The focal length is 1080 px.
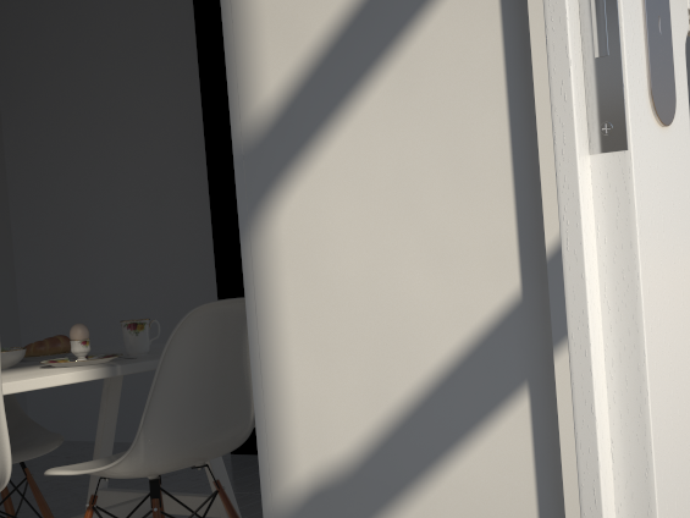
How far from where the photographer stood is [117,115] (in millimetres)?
5918

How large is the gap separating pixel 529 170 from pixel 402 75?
23 cm

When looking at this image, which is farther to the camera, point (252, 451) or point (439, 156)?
point (252, 451)

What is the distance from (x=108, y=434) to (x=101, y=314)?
2.77 meters

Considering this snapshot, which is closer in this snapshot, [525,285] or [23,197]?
[525,285]

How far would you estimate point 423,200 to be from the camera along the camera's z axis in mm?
1413

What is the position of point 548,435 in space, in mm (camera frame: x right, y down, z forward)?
(252, 218, 1316)

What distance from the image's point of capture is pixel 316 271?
4.99 ft

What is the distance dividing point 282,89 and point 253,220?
0.19 m

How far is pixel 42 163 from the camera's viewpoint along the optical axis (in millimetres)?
6297

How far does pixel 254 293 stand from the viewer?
159 cm

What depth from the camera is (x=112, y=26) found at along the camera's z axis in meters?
5.91

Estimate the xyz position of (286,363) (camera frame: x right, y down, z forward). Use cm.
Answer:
(-8, 15, 156)

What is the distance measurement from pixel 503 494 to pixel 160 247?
4579 mm

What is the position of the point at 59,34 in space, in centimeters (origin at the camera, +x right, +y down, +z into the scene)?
(-156, -123, 617)

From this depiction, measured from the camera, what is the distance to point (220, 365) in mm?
2556

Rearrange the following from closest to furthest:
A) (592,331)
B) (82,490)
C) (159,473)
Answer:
(592,331), (159,473), (82,490)

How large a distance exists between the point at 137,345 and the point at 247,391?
1.38 ft

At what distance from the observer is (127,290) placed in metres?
5.94

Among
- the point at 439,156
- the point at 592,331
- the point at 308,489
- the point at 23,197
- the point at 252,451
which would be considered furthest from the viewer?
the point at 23,197

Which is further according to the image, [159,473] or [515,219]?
[159,473]

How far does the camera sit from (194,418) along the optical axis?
2.51m

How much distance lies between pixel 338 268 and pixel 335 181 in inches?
4.7
